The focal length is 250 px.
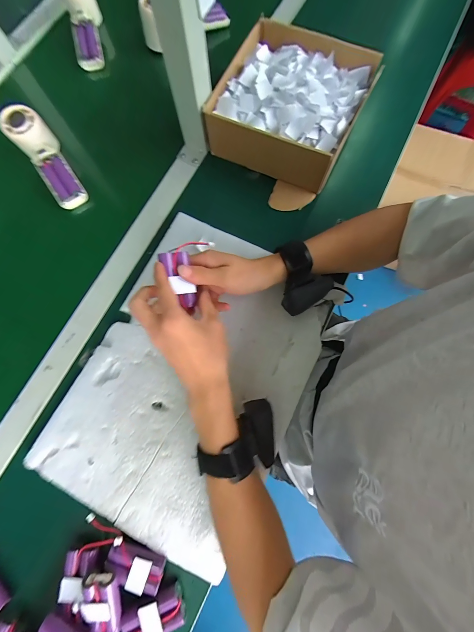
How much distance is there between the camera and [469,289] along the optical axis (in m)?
0.24

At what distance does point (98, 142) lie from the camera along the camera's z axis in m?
0.60

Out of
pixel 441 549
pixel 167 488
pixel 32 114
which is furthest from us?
pixel 32 114

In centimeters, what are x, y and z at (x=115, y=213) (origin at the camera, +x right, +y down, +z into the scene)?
(-37.0, -31.1, 74.8)

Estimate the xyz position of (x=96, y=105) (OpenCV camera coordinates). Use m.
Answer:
(-0.301, -0.451, 0.527)

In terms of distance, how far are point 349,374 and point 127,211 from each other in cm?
77.0

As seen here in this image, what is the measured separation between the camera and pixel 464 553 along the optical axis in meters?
0.14

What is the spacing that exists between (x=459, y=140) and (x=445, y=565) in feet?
4.21

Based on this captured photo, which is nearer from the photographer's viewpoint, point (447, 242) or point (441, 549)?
point (441, 549)

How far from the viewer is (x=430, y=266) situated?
0.29 metres

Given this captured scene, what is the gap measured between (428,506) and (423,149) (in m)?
1.12

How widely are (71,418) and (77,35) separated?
2.210ft

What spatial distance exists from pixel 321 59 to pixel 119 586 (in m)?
0.75

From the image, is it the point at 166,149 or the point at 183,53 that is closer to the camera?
the point at 183,53

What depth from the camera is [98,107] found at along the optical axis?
0.53 m

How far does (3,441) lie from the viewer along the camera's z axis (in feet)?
1.08

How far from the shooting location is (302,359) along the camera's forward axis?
0.34m

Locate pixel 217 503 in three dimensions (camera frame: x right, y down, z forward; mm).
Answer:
(-19, 185, 243)

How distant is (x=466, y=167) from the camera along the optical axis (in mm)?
940

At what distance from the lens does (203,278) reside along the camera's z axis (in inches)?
11.08

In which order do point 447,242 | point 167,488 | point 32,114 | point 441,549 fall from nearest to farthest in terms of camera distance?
point 441,549, point 447,242, point 167,488, point 32,114

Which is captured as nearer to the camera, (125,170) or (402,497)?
(402,497)

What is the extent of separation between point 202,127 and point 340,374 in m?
0.42
